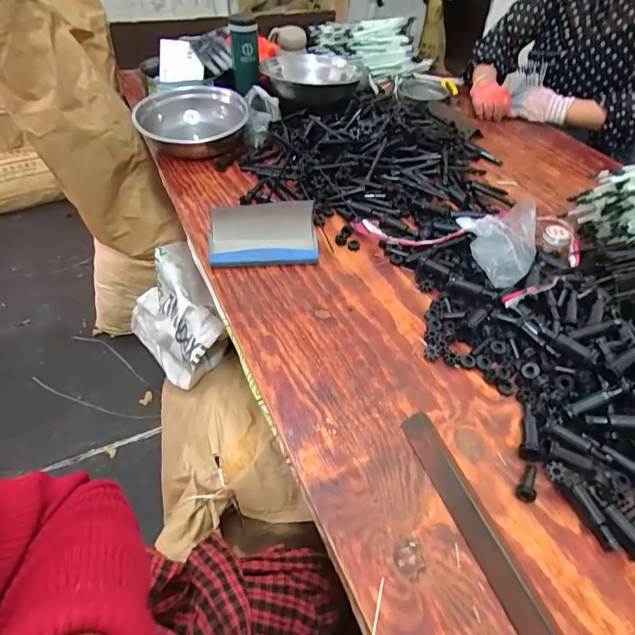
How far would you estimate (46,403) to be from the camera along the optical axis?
1398 millimetres

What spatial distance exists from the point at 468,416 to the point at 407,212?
390 mm

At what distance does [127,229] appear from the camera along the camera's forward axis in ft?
3.99

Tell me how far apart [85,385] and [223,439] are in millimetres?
785

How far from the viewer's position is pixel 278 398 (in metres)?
0.50

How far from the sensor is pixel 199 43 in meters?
1.07

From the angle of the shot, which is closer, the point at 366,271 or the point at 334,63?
the point at 366,271

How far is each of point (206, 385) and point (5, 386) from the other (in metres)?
0.86

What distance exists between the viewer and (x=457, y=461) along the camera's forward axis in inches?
17.58

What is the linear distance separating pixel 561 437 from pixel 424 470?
14.9cm

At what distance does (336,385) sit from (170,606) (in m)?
0.30

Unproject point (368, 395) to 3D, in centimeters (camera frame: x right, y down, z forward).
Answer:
(5.9, 9.1, 50.0)

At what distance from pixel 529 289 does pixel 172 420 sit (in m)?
0.86

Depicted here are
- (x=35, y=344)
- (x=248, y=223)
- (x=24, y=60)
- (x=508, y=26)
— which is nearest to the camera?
(x=248, y=223)

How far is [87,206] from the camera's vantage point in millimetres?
1141

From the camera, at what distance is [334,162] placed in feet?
2.64

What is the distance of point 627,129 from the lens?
101.7cm

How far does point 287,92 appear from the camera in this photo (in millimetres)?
877

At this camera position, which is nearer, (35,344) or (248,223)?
(248,223)

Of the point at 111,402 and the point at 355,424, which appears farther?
the point at 111,402

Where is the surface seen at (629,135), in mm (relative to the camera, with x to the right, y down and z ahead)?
(748, -435, 1029)

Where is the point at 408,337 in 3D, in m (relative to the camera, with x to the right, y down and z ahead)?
(0.119, 0.026, 0.564)

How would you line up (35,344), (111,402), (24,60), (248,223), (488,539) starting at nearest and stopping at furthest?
1. (488,539)
2. (248,223)
3. (24,60)
4. (111,402)
5. (35,344)
